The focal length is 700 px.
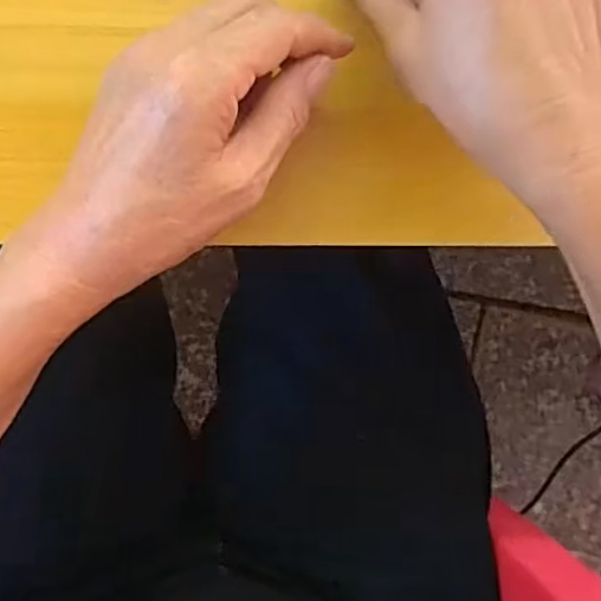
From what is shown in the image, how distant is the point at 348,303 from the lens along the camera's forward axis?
47.6cm

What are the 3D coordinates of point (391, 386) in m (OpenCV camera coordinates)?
(0.056, 0.052, 0.484)

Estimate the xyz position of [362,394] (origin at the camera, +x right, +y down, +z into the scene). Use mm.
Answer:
(37, 58, 478)

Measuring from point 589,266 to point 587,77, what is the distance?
67 millimetres

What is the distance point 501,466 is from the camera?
0.915 meters

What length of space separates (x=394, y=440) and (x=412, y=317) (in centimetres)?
8.1

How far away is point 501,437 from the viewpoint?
909 mm

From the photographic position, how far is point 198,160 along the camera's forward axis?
9.50 inches

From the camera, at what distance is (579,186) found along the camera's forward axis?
9.96 inches

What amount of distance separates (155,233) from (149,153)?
29 millimetres

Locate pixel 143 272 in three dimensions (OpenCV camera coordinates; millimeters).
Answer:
(-60, -12, 256)

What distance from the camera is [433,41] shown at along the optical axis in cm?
25.5

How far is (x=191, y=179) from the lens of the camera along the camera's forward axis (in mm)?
243

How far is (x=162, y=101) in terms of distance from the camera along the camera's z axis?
0.234 meters

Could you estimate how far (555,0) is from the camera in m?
0.247
